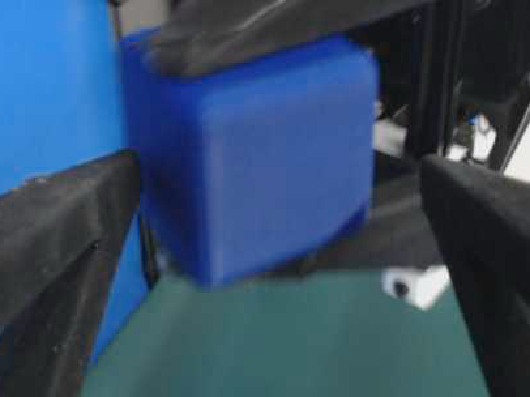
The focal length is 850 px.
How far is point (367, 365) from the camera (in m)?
0.677
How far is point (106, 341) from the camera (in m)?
0.670
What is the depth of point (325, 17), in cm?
16.8
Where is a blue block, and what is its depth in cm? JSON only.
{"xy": [256, 150], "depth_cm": 15.6}
